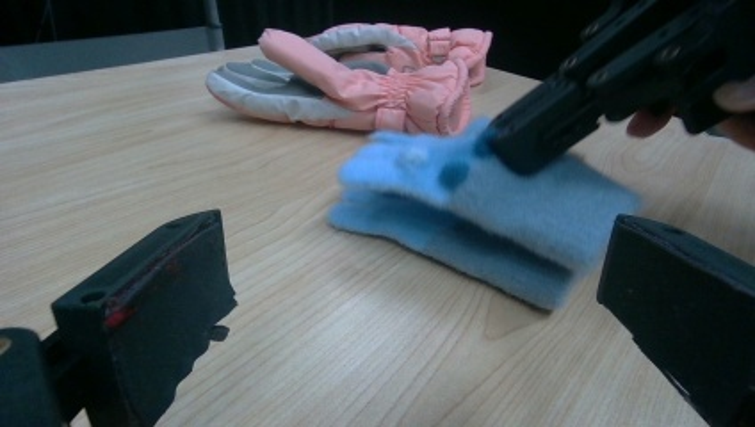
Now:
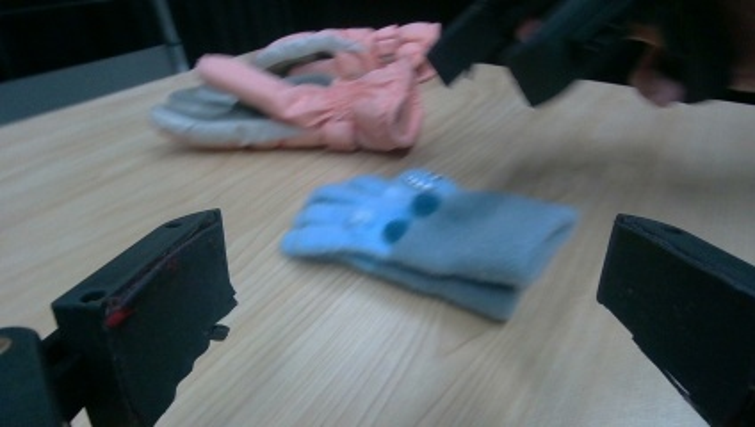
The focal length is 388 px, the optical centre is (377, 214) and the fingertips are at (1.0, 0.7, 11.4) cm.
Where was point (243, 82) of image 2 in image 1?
[302, 58]
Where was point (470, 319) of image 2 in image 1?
[518, 308]
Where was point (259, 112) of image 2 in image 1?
[313, 90]
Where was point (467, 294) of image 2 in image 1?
[518, 279]
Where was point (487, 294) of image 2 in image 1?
[539, 279]
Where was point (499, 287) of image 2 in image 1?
[555, 268]
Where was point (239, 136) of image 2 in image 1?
[292, 109]
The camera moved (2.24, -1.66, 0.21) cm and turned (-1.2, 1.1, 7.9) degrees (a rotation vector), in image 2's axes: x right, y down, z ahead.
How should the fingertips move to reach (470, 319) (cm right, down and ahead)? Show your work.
Match in image 1: (518, 308)
Lens distortion: small
With the camera's turn undone = (518, 308) rotated by (1.2, -1.1, -7.9) degrees = (520, 279)
Shift in x = 520 - 470 = 50 px
Pixels from centre = 520 - 377 = 143 px
Depth = (focal length * move right - pixels from centre * move ahead) / shift = (388 * 2.24 - 143 * 0.21) / 50 = (869.12 - 30.03) / 50 = 839.09 / 50 = 16.8 cm
Right of the camera = (x - centre x) * depth / focal length = (470 - 377) * 16.8 / 388 = 4.0 cm
Down from the camera = (y - centre y) * depth / focal length = (319 - 214) * 16.8 / 388 = 4.5 cm
From the fingertips = (right, down, depth) - fingertips = (4.0, 4.5, 16.8) - (1.0, 0.7, 11.4) = (3.0, 3.8, 5.4) cm
Would the fingertips close on that exact spot? no
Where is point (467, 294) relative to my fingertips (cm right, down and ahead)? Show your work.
Match in image 1: (518, 279)
Lens distortion: small
With the camera's turn undone = (518, 279) rotated by (1.2, -1.1, -7.9) degrees = (516, 251)
Shift in x = 516 - 467 = 49 px
Pixels from centre = 516 - 377 = 139 px
Depth = (focal length * move right - pixels from centre * move ahead) / shift = (388 * 2.24 - 139 * 0.21) / 49 = (869.12 - 29.19) / 49 = 839.93 / 49 = 17.1 cm
Right of the camera = (x - centre x) * depth / focal length = (467 - 377) * 17.1 / 388 = 4.0 cm
Down from the camera = (y - centre y) * depth / focal length = (294 - 214) * 17.1 / 388 = 3.5 cm
From the fingertips = (right, down, depth) - fingertips = (4.0, 3.5, 17.1) - (1.0, 0.7, 11.4) = (3.0, 2.8, 5.7) cm
Would the fingertips close on that exact spot? no
